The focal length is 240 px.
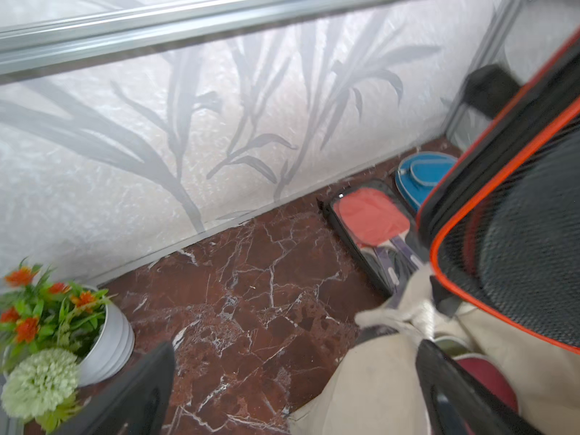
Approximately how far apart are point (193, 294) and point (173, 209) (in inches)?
6.76

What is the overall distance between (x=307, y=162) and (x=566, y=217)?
0.539 metres

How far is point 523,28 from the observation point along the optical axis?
55.1 cm

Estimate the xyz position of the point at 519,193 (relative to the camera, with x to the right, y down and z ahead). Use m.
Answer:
(0.100, -0.010, 0.104)

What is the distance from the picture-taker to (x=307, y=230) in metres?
0.578

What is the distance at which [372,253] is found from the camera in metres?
0.510

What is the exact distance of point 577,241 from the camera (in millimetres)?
106

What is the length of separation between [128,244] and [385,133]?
699 mm

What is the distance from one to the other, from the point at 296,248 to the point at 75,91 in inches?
17.07

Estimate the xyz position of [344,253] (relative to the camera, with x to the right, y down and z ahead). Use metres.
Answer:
(0.121, 0.075, 0.538)

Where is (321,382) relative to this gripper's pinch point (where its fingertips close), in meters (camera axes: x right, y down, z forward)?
(0.051, 0.206, 0.308)

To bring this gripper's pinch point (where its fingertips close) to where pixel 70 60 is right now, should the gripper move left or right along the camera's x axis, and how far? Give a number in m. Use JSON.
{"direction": "left", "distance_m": 0.257}

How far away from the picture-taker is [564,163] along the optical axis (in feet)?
0.301

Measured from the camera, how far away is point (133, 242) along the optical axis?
533 mm

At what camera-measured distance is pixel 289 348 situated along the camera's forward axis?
43.5 centimetres

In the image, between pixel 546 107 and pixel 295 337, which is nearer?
pixel 546 107

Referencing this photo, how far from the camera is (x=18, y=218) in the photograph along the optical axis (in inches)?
15.44

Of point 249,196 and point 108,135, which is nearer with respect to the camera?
point 108,135

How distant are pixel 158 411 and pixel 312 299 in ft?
1.365

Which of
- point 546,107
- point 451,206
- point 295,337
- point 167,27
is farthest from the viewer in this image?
point 295,337

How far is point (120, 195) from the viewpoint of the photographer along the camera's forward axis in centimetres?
45.0

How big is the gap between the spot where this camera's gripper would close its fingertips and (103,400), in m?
0.060

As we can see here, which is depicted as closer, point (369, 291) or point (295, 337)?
point (295, 337)

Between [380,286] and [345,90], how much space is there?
394 millimetres

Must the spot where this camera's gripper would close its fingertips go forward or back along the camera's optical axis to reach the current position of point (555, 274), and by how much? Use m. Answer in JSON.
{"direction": "forward", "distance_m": 0.023}

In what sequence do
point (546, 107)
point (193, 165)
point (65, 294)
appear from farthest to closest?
point (193, 165) > point (65, 294) > point (546, 107)

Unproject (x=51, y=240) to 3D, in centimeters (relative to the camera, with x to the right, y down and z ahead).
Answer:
(-42.6, 3.8, 44.3)
